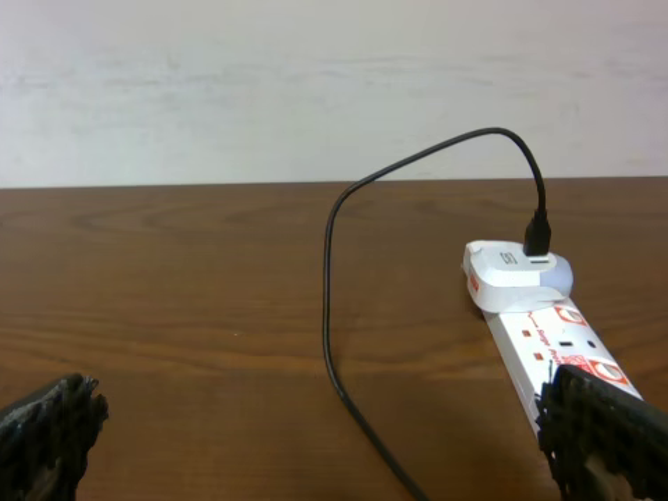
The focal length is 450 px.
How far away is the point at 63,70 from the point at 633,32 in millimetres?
663

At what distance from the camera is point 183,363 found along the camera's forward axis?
1.086 feet

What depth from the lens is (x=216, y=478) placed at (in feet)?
0.832

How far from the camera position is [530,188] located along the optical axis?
554 mm

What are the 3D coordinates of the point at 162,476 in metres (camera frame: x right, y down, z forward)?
(-0.099, 0.131, 0.255)

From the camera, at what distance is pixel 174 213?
54.7 cm

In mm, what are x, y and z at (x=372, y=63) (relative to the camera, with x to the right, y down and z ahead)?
(44, -217, 524)

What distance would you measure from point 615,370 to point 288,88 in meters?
0.435

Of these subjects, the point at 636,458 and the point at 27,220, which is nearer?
the point at 636,458

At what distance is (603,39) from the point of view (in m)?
0.514

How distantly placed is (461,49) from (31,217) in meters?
0.564

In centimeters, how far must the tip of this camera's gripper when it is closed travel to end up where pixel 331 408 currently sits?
21.0

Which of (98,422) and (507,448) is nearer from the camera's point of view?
(98,422)

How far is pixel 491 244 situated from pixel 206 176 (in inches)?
15.50

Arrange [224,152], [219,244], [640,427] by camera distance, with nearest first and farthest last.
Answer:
[640,427], [219,244], [224,152]

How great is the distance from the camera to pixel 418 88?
1.766 feet

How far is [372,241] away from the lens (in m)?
0.470

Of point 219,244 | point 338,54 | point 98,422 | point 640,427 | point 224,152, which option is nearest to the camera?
point 640,427

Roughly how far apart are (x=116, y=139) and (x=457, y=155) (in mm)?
446

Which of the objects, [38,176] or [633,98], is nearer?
[633,98]

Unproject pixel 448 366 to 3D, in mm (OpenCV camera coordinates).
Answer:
(80, 82, 322)

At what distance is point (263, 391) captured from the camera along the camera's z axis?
307 mm

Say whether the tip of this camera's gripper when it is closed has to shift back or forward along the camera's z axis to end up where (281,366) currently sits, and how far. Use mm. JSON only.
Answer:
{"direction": "forward", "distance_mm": 230}

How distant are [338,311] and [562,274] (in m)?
0.170

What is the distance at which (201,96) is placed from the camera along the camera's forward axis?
54.6 cm

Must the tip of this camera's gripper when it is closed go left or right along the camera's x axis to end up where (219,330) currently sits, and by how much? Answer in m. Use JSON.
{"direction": "left", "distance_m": 0.088}

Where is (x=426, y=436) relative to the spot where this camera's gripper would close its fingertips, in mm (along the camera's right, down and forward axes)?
(61, 78, 181)
